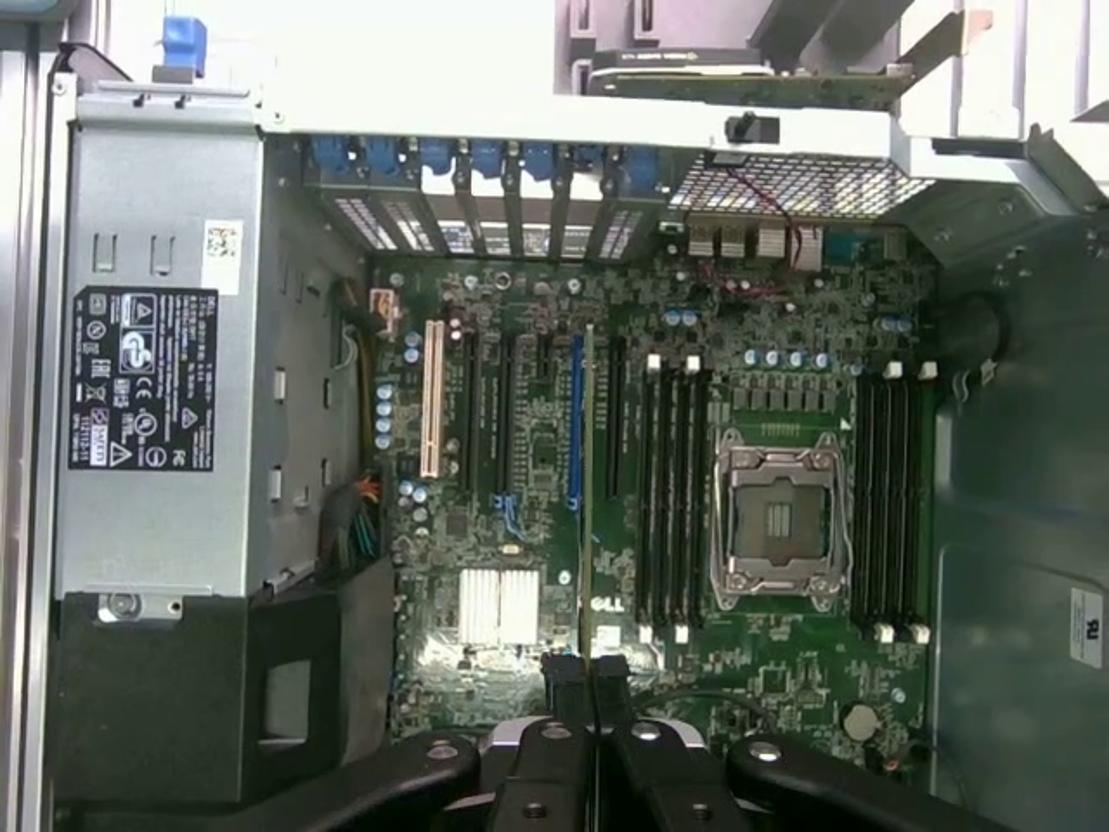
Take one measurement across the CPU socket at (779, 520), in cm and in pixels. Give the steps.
True size ≈ 8.3 cm
Opposite edges: (779, 448), (779, 595)
Size in the image = 595 − 448 = 147 px
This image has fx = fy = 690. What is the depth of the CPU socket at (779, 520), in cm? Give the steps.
Distance from the camera = focal length × true size ÷ size in the image = 690 × 8.3 ÷ 147 = 39.0 cm
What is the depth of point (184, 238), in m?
0.237
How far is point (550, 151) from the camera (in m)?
0.265
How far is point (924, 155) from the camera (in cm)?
25.7
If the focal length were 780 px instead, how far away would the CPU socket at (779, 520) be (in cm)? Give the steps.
Distance from the camera = focal length × true size ÷ size in the image = 780 × 8.3 ÷ 147 = 44.0 cm
